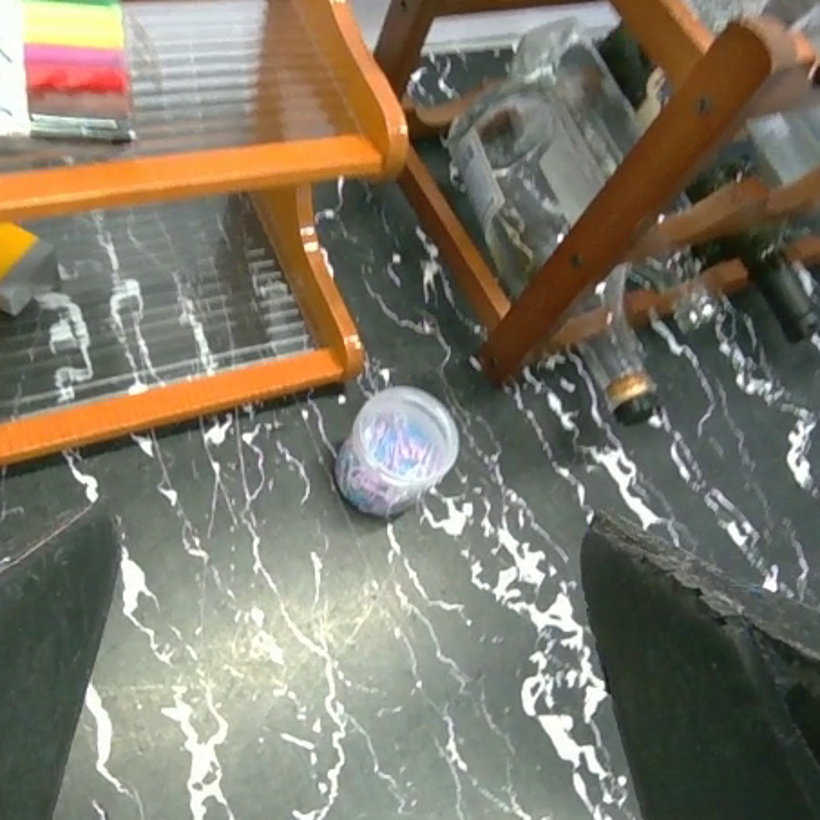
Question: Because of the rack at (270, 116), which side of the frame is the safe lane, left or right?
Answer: Right

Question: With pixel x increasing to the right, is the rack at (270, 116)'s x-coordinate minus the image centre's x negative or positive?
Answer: Negative

